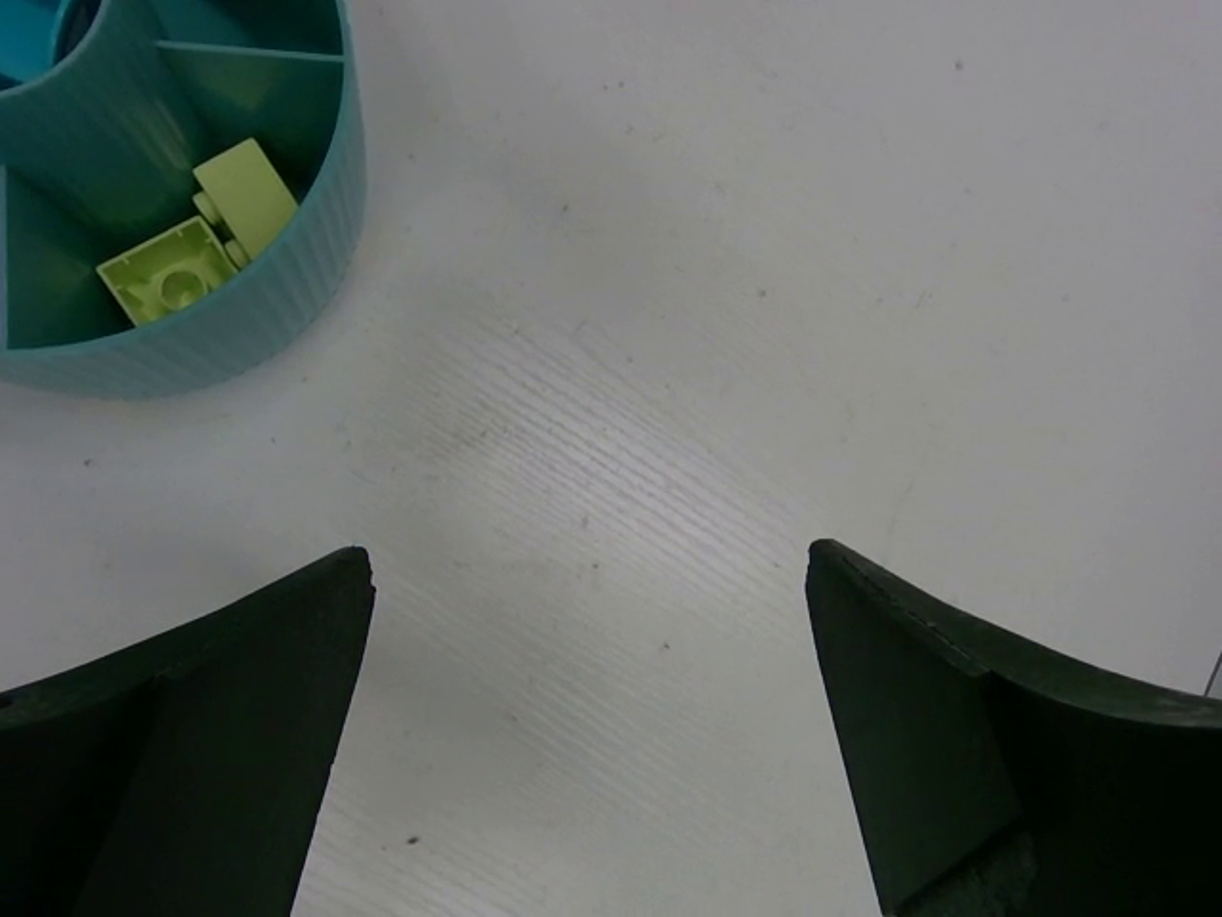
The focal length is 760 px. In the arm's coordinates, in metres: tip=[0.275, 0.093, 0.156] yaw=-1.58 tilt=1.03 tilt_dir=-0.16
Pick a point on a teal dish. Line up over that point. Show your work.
Teal dish: at (172, 81)
Where the gripper would land: (512, 565)
Gap right in the image ≈ -0.095 m
Gap up in the image ≈ 0.116 m
Image right, in the arm's axes = (cos(yaw), sin(yaw)) = (cos(-1.58), sin(-1.58)) = (-0.009, -1.000)
Image up, in the arm's axes = (-sin(yaw), cos(yaw)) = (1.000, -0.009)
Move = gap right × image right + gap up × image up = -0.095 × (-0.009, -1.000) + 0.116 × (1.000, -0.009) = (0.117, 0.094) m
Target = tip + move = (0.275, 0.093) + (0.117, 0.094) = (0.392, 0.187) m
Distance to move = √(0.117² + 0.094²) = 0.150 m
Lined up already (within 0.02 m)? 0.150 ≥ 0.02, so no
